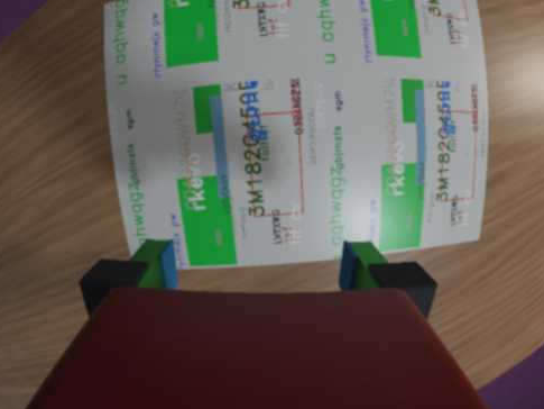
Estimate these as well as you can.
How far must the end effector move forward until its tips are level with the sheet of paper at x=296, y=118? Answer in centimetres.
Something like 8.6 centimetres.
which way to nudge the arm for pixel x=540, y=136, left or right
From what I can see, right.
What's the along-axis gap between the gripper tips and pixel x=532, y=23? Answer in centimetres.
8.7 centimetres ahead.
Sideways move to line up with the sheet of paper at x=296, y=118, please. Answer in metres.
Around 0.026 metres to the right.
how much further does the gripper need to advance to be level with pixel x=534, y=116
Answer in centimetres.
8.6 centimetres ahead.
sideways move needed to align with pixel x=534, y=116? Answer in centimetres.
It comes to 25.2 centimetres to the right.
